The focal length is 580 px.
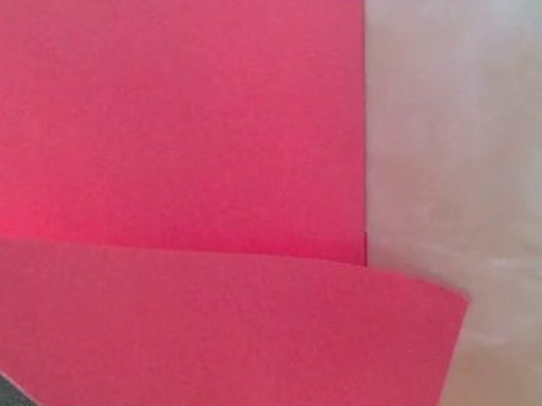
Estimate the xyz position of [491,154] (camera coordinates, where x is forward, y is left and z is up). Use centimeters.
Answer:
(8.7, -3.2, 0.7)

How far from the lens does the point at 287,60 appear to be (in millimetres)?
95

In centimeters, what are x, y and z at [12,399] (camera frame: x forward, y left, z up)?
(9.5, 4.5, -3.4)

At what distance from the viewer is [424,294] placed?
92mm

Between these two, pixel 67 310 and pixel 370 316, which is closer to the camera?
pixel 67 310

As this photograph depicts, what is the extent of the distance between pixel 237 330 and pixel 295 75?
0.04 metres

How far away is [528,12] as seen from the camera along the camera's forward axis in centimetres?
8.2

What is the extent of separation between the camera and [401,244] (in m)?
0.10

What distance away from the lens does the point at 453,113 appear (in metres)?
0.09

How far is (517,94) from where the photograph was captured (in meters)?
0.08

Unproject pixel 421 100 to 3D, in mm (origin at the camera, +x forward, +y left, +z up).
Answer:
(94, -24, 16)

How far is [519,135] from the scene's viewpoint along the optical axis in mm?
84

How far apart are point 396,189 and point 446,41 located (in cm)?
2.4

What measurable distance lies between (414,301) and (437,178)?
20mm

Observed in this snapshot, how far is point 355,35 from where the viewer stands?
99 millimetres

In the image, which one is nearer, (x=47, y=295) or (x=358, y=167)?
(x=47, y=295)

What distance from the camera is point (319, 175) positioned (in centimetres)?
9.9

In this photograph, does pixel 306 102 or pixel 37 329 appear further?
pixel 306 102

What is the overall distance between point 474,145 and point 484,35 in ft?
0.05

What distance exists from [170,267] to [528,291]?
2.06 inches

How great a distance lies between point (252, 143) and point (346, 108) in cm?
1.8
